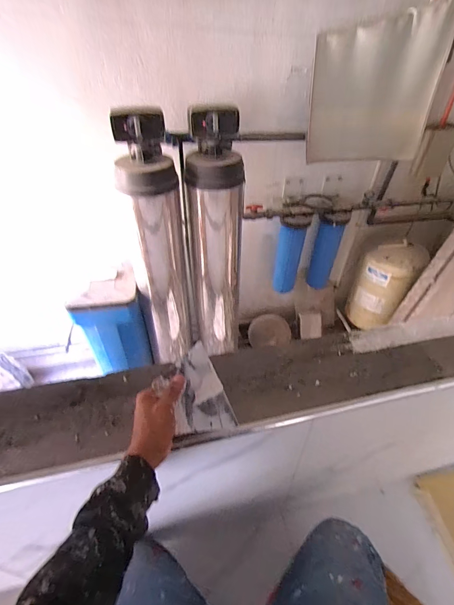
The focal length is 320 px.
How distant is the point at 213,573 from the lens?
2.521ft

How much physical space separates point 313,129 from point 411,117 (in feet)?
1.80

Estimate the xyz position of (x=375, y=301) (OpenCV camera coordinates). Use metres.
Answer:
(1.065, -0.007, 2.270)

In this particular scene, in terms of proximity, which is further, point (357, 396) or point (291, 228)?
point (291, 228)

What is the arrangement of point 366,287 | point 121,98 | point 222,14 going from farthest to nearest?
1. point 366,287
2. point 121,98
3. point 222,14

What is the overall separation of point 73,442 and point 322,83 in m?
1.77

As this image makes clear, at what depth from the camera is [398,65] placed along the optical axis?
5.040ft

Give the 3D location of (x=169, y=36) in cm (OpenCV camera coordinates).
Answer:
(-25.9, -120.6, 146.5)

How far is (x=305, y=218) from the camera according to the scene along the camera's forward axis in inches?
79.34

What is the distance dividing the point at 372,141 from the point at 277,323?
4.682ft

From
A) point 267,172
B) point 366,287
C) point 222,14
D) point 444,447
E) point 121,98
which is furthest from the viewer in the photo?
point 366,287

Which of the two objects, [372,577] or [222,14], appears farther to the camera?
[222,14]

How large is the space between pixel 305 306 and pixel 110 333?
1.52 meters

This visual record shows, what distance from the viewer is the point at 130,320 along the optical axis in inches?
74.48

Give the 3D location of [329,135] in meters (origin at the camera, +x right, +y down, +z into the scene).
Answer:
(0.526, -0.861, 1.643)

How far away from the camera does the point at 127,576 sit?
605 mm

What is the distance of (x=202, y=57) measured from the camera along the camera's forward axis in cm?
154.2

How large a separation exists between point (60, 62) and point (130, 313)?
1292 mm

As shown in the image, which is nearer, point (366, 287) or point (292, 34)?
point (292, 34)

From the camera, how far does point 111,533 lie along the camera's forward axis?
34.9cm

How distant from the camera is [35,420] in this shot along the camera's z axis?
0.52 m

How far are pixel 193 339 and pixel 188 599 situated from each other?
1641 millimetres

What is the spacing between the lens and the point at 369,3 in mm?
1477
